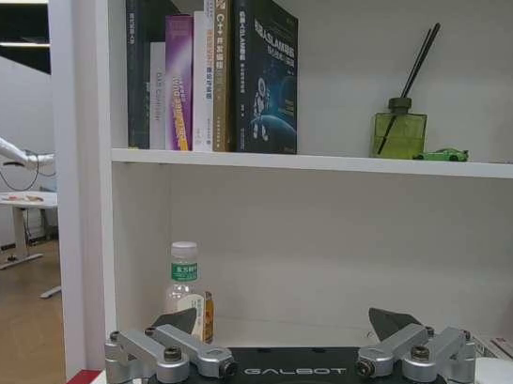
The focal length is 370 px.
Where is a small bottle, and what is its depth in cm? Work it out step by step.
Position in the image: (397, 141)
Opposite edges: (374, 126), (425, 130)
Apparent span = √((425 - 374)² + (130 - 126)²) = 51 px
Physical span ≈ 9.1 cm
Distance from the camera = focal length · physical span / apparent span = 370 · 9.1 / 51 = 66.0 cm
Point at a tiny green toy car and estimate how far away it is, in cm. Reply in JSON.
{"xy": [445, 154], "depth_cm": 55.8}
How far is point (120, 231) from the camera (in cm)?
57.0
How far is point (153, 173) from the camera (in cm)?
67.9
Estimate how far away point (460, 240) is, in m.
0.725
